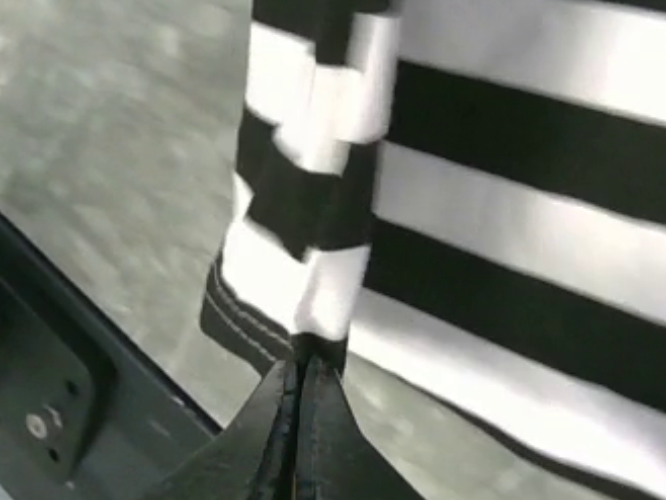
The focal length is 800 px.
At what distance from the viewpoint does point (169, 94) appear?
0.228m

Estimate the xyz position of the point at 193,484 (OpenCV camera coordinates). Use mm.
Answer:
(-16, 26, 88)

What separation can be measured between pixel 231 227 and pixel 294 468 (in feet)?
0.386

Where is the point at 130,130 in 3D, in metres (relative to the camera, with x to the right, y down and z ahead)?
(-0.061, -0.036, 0.242)

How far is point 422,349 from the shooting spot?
0.651 ft

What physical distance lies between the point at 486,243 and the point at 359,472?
3.87 inches

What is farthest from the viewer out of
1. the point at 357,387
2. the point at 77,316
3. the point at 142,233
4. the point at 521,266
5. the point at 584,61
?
the point at 77,316

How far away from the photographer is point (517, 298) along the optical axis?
0.179m

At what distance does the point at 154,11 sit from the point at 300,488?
170mm

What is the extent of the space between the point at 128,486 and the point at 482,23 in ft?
0.716

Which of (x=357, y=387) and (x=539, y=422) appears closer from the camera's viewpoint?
(x=539, y=422)

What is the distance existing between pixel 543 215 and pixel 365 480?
0.097 meters

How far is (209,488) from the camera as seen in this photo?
0.086 m

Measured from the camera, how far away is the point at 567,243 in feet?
0.555

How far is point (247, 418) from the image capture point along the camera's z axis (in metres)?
0.113

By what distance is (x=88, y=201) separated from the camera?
0.264 metres

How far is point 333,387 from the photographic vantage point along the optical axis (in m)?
0.128

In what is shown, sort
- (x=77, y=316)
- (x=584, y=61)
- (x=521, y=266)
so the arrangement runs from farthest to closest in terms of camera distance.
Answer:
(x=77, y=316), (x=521, y=266), (x=584, y=61)

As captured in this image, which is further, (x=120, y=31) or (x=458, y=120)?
(x=120, y=31)

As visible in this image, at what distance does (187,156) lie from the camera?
231 mm

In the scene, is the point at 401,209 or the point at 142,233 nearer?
the point at 401,209

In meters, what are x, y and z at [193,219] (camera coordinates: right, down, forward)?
(-0.041, -0.009, 0.237)

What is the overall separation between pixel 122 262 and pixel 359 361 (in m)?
0.094
